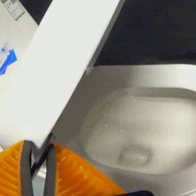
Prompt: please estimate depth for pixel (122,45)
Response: Somewhere near 841 millimetres.

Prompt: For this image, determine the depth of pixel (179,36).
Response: I'd say 717 millimetres.

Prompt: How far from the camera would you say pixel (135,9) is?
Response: 676 millimetres, roughly.

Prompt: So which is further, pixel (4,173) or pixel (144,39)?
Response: Farther: pixel (144,39)

